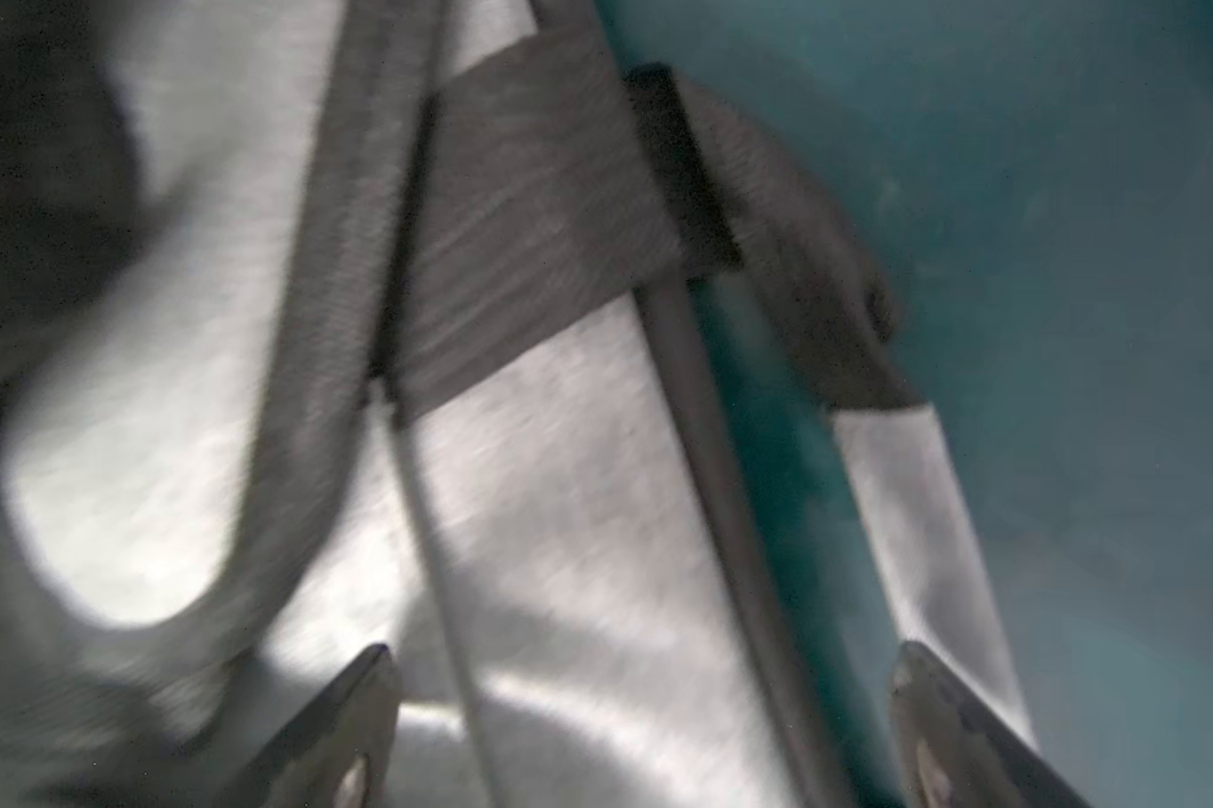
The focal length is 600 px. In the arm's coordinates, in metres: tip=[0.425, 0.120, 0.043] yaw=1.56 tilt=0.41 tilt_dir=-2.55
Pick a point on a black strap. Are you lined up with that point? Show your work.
Black strap: pixel (546, 208)
Spot straight below the gripper: (621, 688)
Gap right in the image ~ -0.011 m
Gap up in the image ~ 0.070 m
Image right, in the arm's axes = (cos(yaw), sin(yaw)) = (cos(1.56), sin(1.56)) = (0.011, 1.000)
Image up, in the arm's axes = (-sin(yaw), cos(yaw)) = (-1.000, 0.011)
Move = gap right * image right + gap up * image up = -0.011 * (0.011, 1.000) + 0.070 * (-1.000, 0.011) = (-0.070, -0.010) m
Goal = tip + move = (0.425, 0.120) + (-0.070, -0.010) = (0.355, 0.110) m
Length of the move = sqrt((-0.070)**2 + (-0.010)**2) = 0.071 m
Lined up (within 0.02 m)? 0.071 >= 0.02, so no
